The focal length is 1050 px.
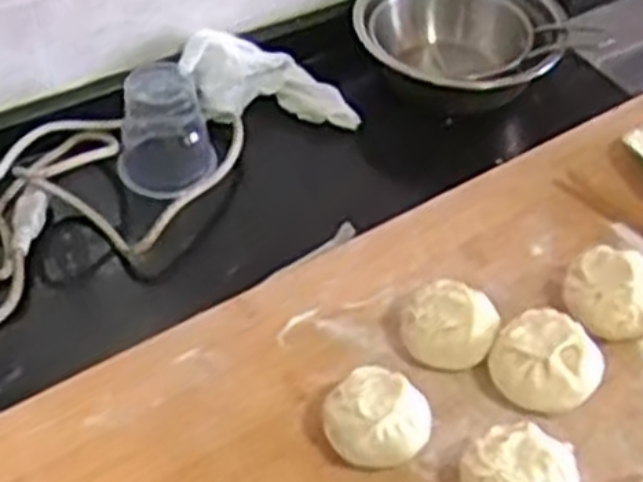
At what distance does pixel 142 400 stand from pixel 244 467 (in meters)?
0.08

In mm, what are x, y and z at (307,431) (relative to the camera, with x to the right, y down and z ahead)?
(-8, 113, 628)

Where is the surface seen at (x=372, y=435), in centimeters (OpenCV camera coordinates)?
(2.8, 10.9, 58.9)

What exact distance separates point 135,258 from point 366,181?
0.21 meters

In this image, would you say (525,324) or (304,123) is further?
(304,123)

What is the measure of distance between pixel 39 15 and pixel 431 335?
0.36 meters

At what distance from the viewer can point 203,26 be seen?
0.82 metres

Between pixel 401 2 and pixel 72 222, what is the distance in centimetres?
32.4

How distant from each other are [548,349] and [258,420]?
179mm

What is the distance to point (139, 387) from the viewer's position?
648 millimetres

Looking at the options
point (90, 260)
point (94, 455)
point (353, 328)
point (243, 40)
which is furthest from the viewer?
point (243, 40)

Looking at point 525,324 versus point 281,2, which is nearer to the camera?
point 525,324

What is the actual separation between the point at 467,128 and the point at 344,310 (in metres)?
0.24

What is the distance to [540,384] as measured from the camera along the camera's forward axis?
618mm

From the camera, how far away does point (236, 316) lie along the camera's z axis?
68.5cm

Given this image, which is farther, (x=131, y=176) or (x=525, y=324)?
(x=131, y=176)

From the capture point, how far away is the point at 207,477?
1.999 ft

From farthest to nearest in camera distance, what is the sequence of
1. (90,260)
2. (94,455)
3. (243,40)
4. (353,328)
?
(243,40) → (90,260) → (353,328) → (94,455)

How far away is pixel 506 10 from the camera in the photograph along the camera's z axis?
0.85m

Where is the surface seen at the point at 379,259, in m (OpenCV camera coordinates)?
(0.040, 0.013, 0.722)

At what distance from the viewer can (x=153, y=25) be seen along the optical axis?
80.5cm

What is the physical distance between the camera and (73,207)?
2.511ft

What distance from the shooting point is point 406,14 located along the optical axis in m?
0.87
